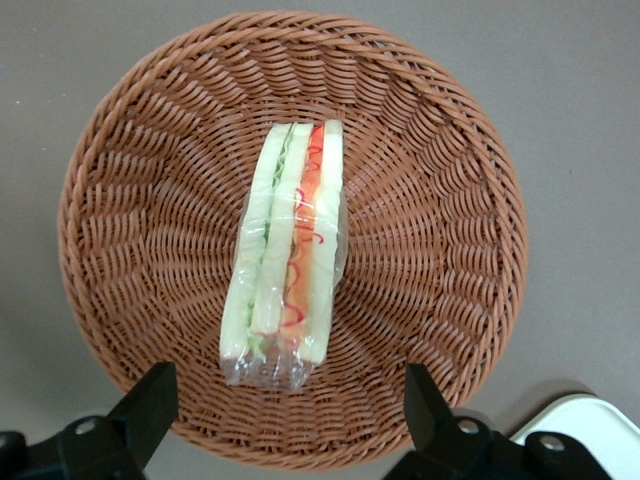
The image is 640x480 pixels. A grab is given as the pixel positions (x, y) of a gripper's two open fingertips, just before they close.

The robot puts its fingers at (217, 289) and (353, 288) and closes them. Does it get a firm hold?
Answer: Yes

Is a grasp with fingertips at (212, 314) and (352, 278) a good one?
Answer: Yes

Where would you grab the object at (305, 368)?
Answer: [[204, 256], [369, 281]]

